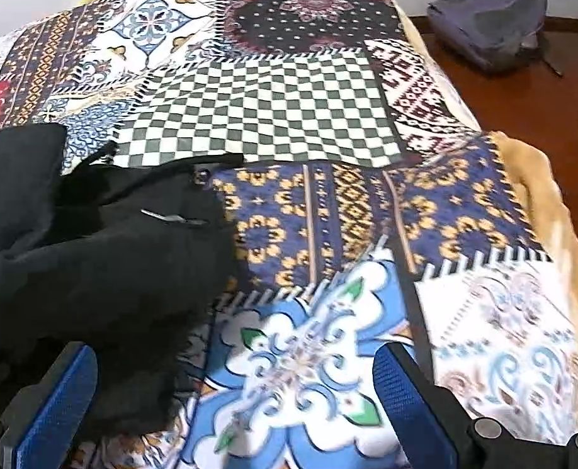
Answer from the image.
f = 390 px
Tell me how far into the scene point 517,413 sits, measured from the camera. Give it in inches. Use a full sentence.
The camera depth at point 517,413 is 5.5 in.
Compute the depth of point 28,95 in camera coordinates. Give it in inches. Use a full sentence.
The distance between the camera and point 28,95 comes out to 17.8 in.
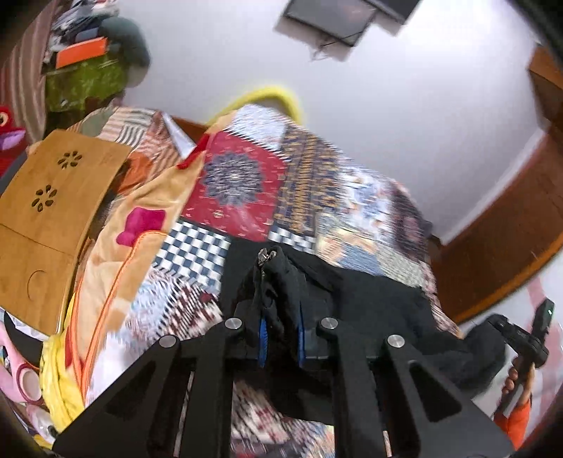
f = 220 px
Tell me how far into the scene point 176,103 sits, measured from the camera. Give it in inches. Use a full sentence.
The camera depth at point 176,103 is 41.2 in.
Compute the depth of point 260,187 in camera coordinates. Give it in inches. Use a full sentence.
The distance between the camera and point 260,187 comes out to 14.9 in.
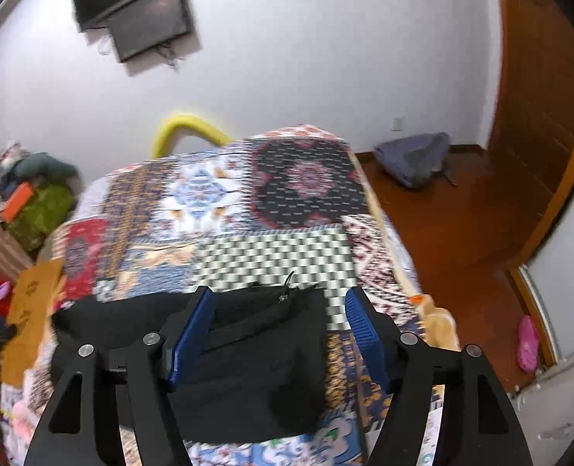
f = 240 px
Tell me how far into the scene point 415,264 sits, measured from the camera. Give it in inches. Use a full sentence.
The camera depth at point 415,264 is 36.0 in.
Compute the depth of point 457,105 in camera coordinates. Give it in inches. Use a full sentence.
The distance between the camera and point 457,105 comes out to 45.1 in.
